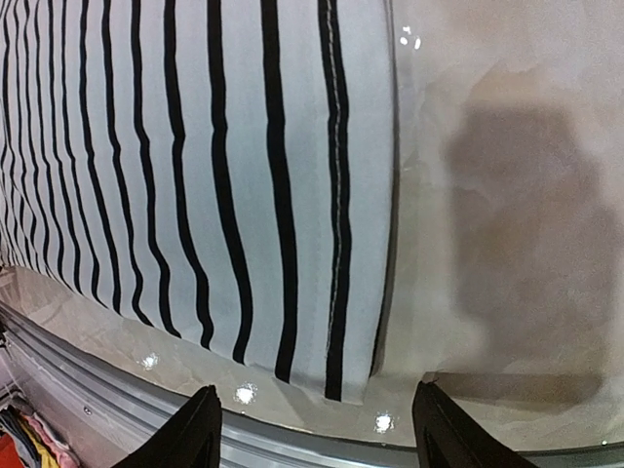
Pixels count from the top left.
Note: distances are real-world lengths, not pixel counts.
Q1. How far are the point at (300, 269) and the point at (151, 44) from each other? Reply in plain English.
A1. The point at (151, 44) lies at a distance from the point at (300, 269) of about 9.2 cm.

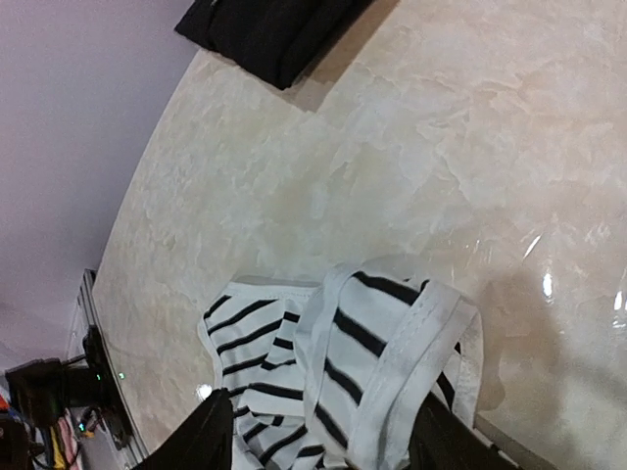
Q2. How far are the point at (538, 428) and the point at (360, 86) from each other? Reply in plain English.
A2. The point at (360, 86) lies at a distance from the point at (538, 428) of about 23.2 cm.

